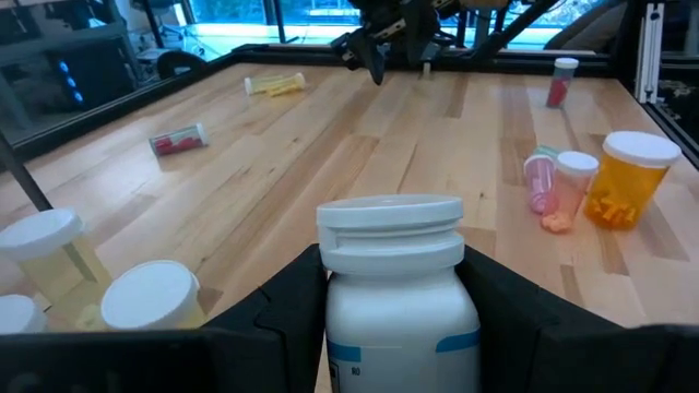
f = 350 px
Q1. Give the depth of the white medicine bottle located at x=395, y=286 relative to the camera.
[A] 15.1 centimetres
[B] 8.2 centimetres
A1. B

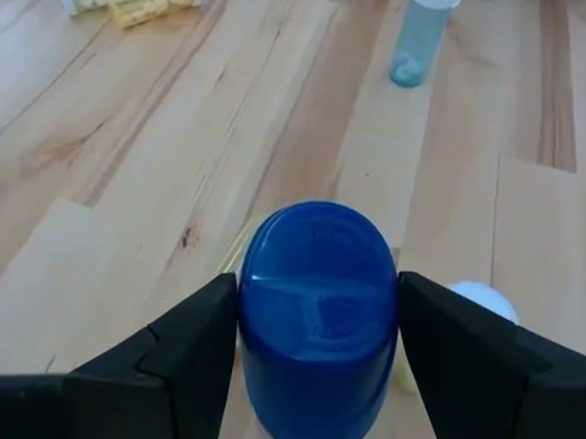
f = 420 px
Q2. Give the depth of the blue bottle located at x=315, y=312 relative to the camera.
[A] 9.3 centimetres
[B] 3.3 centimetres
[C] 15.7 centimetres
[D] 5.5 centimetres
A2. A

